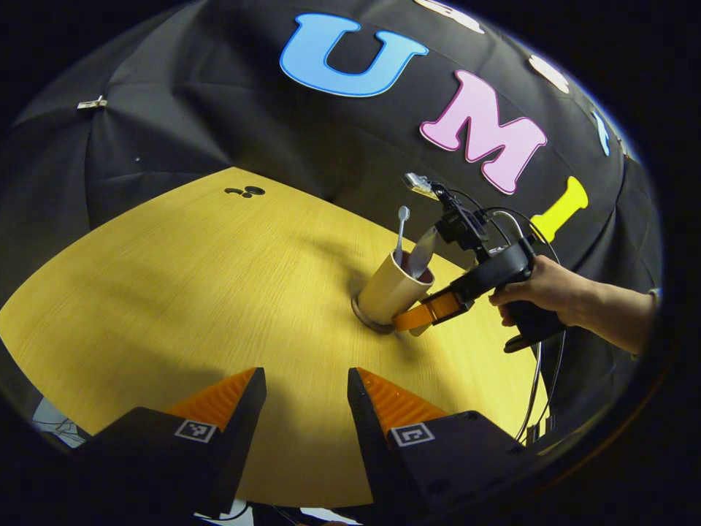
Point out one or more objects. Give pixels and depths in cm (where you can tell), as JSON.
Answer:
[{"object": "round brown coaster", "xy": [364, 319], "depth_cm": 33.9}, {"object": "beige cup", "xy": [389, 292], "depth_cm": 31.1}, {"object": "yellow wooden table", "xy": [174, 292], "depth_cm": 21.2}, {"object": "toothpaste tube", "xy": [422, 252], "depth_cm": 30.2}, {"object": "white toothbrush", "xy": [402, 218]}]

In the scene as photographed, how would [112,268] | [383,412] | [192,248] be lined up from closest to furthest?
[383,412], [112,268], [192,248]

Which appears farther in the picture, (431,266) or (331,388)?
(431,266)

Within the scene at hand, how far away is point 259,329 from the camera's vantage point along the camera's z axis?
24.2cm

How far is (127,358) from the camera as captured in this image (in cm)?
12.3

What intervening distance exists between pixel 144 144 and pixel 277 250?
21.18 inches

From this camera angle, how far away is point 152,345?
0.152m

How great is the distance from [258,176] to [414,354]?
0.641 meters

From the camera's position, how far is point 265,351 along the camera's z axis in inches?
8.76

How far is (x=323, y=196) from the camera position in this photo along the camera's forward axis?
64.8cm

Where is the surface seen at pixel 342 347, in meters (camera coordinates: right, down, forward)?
(-0.007, 0.123, 0.283)

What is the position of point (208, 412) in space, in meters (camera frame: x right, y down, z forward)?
(-0.063, 0.081, 0.073)

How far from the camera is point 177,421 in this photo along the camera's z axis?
0.174 ft

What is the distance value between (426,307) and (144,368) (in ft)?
1.065

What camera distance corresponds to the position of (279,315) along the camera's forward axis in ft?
0.896

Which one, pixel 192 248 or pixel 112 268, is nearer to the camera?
pixel 112 268

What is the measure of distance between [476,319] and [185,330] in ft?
2.105

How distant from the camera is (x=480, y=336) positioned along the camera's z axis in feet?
1.629
